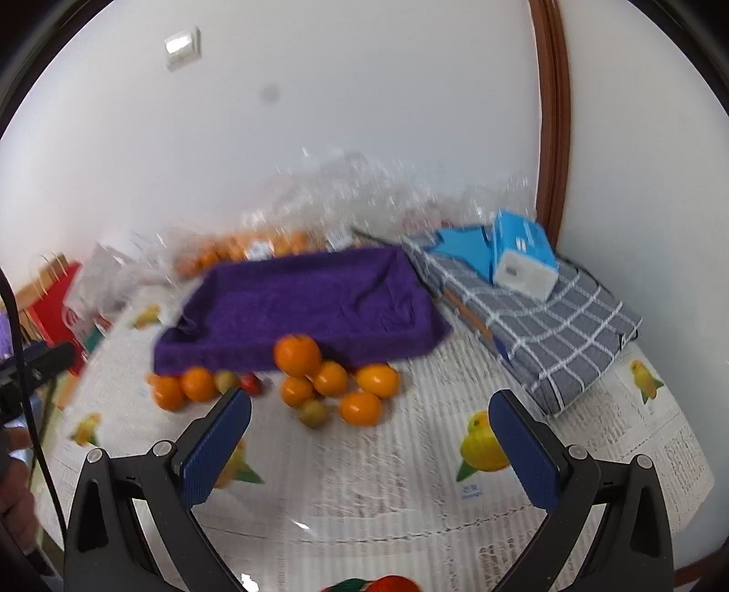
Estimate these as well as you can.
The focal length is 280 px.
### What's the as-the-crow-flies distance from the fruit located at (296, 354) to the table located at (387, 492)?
14.1 cm

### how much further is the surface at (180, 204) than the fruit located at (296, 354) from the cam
27.3 cm

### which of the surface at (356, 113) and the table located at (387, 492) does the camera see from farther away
the surface at (356, 113)

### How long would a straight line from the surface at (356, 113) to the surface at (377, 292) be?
36.9 cm

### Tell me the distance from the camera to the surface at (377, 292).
38.9 cm

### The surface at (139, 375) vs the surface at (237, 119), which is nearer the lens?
the surface at (139, 375)

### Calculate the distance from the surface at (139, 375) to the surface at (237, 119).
50.6 cm

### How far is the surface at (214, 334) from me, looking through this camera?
34.1 cm

